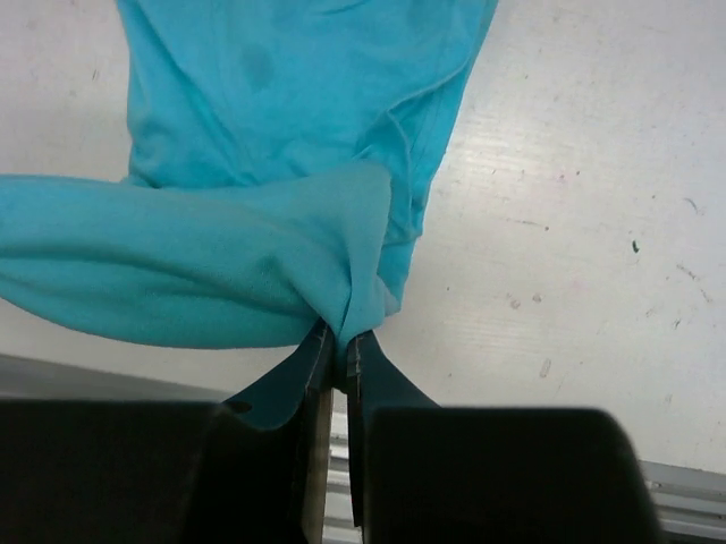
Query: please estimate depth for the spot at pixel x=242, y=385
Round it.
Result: About 32 centimeters
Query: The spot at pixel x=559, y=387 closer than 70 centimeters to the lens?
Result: Yep
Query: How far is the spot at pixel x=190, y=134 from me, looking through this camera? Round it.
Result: About 28 centimeters
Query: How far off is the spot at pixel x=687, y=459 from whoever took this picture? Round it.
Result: About 32 centimeters
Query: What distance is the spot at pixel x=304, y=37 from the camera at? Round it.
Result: About 27 centimeters
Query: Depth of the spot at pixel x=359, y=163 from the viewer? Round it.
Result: About 27 centimeters
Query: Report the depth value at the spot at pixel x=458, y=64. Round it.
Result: About 26 centimeters
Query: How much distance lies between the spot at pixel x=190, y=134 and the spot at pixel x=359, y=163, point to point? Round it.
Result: About 11 centimeters
